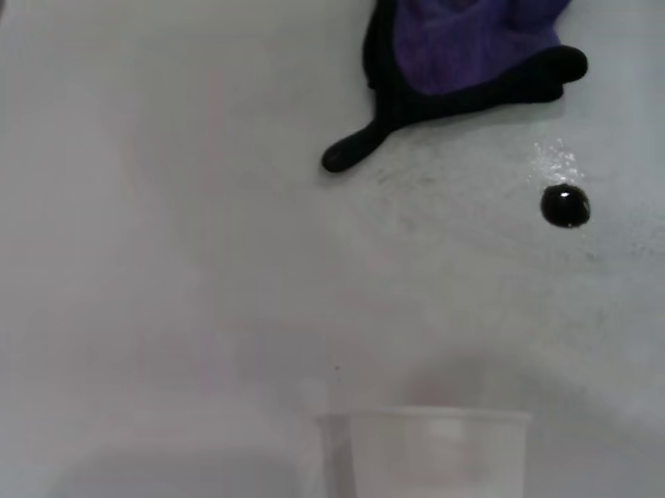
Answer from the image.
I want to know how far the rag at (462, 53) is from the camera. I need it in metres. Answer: 0.357 m
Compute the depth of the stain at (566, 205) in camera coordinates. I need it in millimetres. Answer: 330 mm
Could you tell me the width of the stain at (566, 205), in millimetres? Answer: 24 mm
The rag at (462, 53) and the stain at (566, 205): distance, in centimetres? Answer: 10.3 cm
